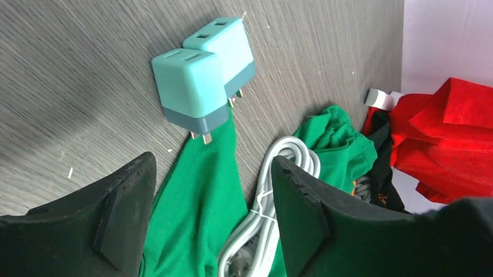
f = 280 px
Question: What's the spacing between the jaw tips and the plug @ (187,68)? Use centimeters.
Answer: approx. 5.0 cm

